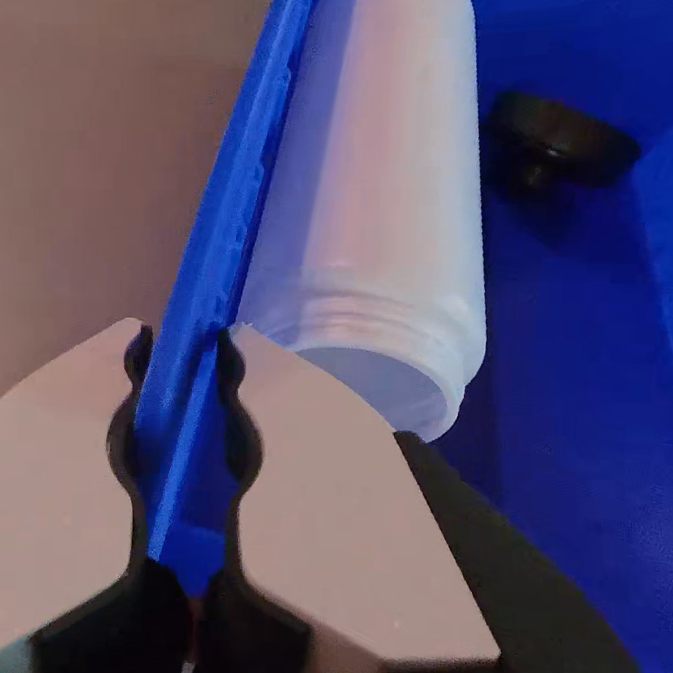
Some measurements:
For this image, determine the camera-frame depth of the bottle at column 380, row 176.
about 0.193m

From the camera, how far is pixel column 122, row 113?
about 0.274m

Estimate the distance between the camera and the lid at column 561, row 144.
about 0.311m

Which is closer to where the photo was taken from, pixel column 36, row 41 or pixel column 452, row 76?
pixel column 452, row 76

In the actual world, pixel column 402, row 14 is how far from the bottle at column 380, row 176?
about 0.087m

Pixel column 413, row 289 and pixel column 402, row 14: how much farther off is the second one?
about 0.072m

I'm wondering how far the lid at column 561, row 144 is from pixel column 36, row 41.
about 0.252m

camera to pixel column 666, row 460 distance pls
about 0.269m

